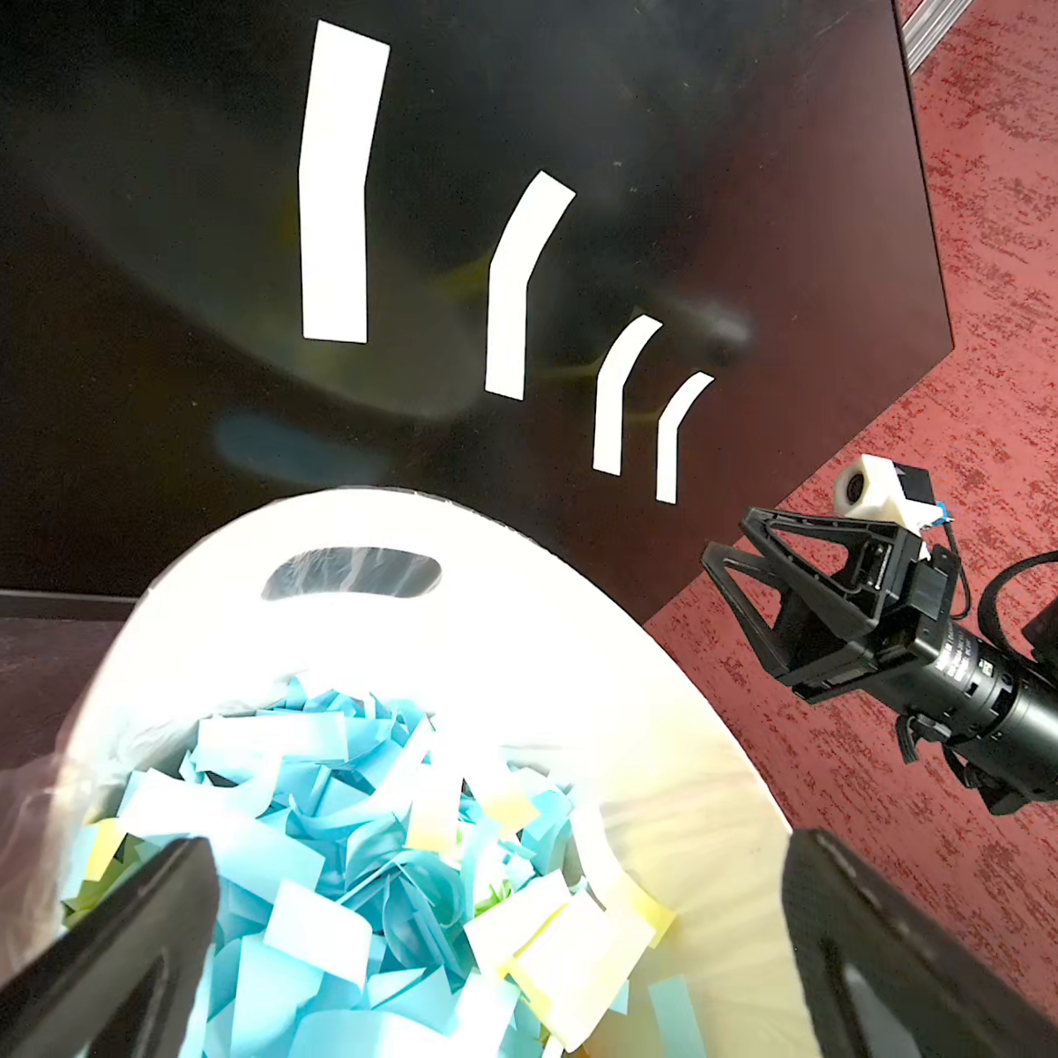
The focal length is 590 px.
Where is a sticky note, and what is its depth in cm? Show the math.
Position in the image: (315, 931)
Edge pixels: (272, 910), (369, 953)
Apparent span = sqrt((369 - 272)**2 + (953 - 910)**2) = 106 px
Actual span ~ 3.4 cm
Depth = focal length * actual span / apparent span = 590 * 3.4 / 106 = 18.9 cm
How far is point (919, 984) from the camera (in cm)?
6.6
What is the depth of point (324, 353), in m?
0.214
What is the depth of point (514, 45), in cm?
17.0
